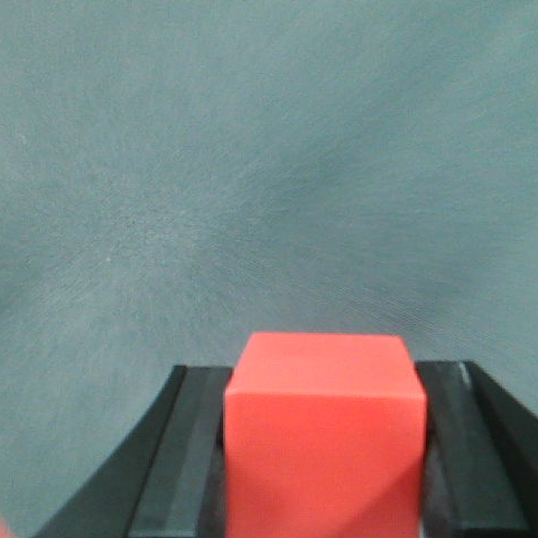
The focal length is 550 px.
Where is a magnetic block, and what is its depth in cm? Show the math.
Location: (325, 409)
Opposite edges: (225, 435), (424, 435)
Apparent size = 424 - 225 = 199 px
Actual size ≈ 3.3 cm
Distance from the camera = focal length × actual size / apparent size = 550 × 3.3 / 199 = 9.1 cm
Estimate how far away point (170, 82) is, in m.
0.321
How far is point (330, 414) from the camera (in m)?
0.093
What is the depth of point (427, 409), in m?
0.095
